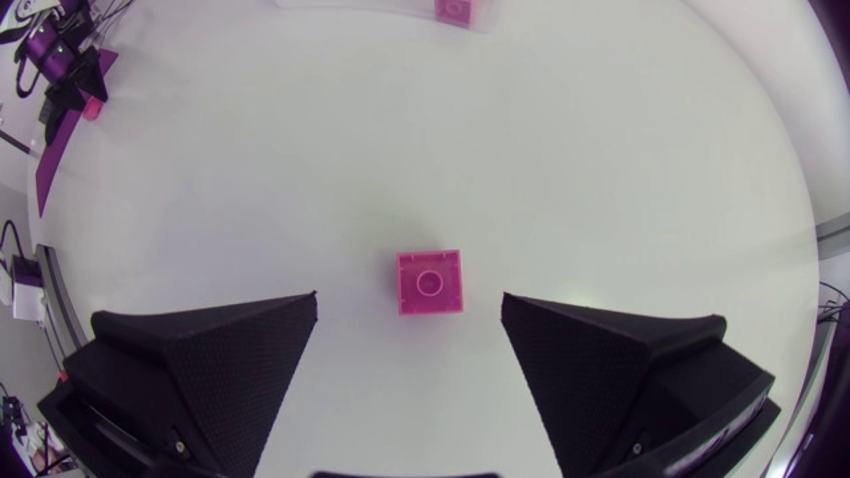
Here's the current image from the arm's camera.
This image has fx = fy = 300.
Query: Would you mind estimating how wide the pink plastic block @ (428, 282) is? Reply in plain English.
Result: About 3.2 cm, judging by the image.
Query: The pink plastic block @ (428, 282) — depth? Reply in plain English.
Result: Around 15.0 cm.
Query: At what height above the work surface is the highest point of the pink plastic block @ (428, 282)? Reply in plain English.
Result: It reaches 2.1 cm.
